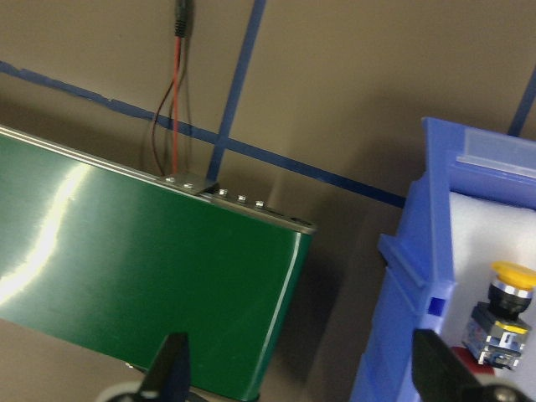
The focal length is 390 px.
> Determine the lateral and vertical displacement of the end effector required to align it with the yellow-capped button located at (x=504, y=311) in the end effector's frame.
right: 16.9 centimeters, down: 4.4 centimeters
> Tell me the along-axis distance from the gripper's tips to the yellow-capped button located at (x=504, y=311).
13.7 centimeters
